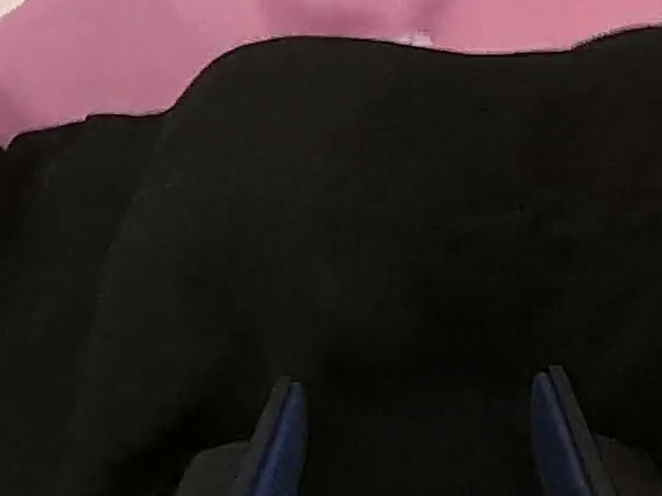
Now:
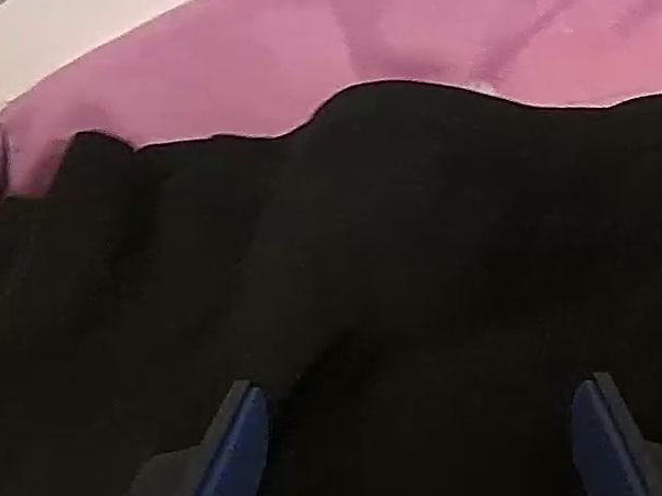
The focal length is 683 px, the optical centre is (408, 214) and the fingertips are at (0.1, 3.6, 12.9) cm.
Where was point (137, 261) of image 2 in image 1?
out of view
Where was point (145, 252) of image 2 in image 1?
[1, 269]
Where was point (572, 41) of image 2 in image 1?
out of view
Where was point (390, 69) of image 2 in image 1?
[304, 23]
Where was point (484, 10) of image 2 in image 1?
out of view
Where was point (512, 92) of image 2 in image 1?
[449, 40]
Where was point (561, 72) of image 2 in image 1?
[511, 14]
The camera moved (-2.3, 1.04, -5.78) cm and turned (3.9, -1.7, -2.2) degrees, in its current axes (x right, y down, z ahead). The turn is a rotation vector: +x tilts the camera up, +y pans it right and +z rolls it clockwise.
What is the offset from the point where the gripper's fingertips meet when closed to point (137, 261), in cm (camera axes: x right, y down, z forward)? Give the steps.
Match in image 1: out of view, so can't triangulate
Depth ≈ 26.1 cm
Right of the camera ≈ -11.0 cm
Down from the camera ≈ 1.9 cm
Offset = (right, down, depth) - fingertips = (-11.0, 1.9, 26.1) - (0.1, 3.6, 12.9) = (-11.1, -1.7, 13.2) cm
Is that point where the fingertips would close? no
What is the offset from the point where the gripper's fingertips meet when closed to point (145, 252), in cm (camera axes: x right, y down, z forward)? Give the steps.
Match in image 1: (1, 269)
Lens distortion: too large to triangulate
Depth ≈ 26.3 cm
Right of the camera ≈ -10.7 cm
Down from the camera ≈ 1.6 cm
Offset = (right, down, depth) - fingertips = (-10.7, 1.6, 26.3) - (0.1, 3.6, 12.9) = (-10.8, -2.0, 13.4) cm
Is that point where the fingertips would close? no
